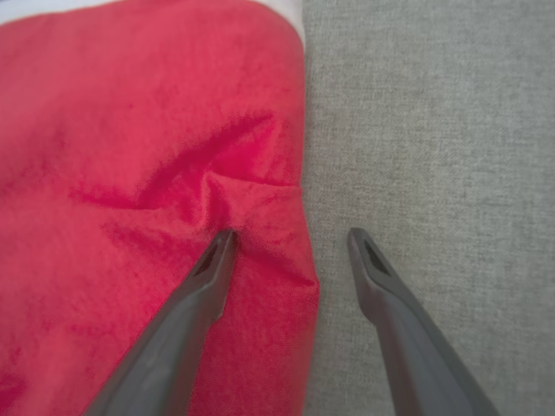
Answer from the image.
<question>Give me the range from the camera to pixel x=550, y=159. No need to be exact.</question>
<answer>8 cm</answer>
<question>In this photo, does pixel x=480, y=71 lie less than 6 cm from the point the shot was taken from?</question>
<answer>no</answer>
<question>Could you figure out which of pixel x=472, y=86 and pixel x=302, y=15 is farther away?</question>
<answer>pixel x=302, y=15</answer>
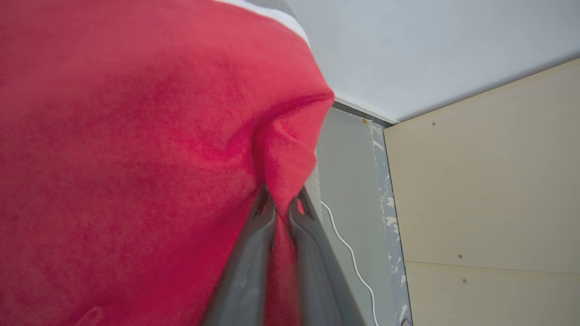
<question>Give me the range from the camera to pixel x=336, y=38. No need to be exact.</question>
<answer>50 cm</answer>
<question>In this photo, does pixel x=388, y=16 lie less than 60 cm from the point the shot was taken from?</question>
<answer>yes</answer>
